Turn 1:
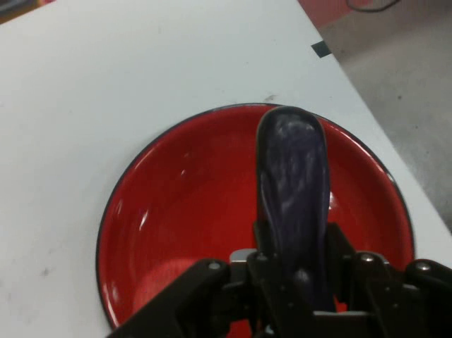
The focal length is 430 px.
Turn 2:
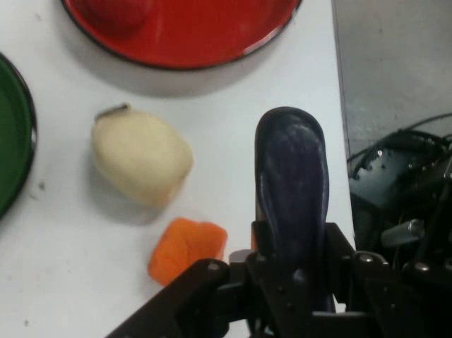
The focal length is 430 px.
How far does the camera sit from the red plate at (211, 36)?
around 42.6 centimeters
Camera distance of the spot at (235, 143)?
around 40.0 centimeters
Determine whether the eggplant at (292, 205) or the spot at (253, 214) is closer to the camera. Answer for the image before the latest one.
the eggplant at (292, 205)
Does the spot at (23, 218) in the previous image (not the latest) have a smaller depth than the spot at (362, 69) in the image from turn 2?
yes
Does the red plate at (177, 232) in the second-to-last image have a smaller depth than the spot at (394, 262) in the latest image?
yes
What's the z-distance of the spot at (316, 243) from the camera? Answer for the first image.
around 16.8 centimeters
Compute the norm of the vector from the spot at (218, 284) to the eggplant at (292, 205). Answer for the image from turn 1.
around 5.4 centimeters
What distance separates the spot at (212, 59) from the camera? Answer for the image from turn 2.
around 38.8 centimeters
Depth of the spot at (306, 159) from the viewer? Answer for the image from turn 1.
around 17.7 centimeters
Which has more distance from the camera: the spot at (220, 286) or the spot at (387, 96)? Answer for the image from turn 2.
the spot at (387, 96)
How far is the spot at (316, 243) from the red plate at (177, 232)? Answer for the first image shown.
around 23.2 centimeters
